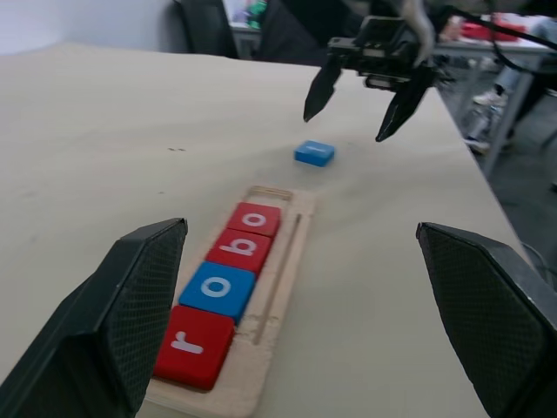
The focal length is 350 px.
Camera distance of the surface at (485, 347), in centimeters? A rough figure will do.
7
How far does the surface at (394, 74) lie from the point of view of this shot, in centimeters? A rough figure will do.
29
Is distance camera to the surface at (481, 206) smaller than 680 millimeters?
Yep
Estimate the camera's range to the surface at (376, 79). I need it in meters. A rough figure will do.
0.31
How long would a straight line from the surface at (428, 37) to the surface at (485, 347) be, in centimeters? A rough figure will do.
27
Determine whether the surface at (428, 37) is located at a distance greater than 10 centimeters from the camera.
Yep
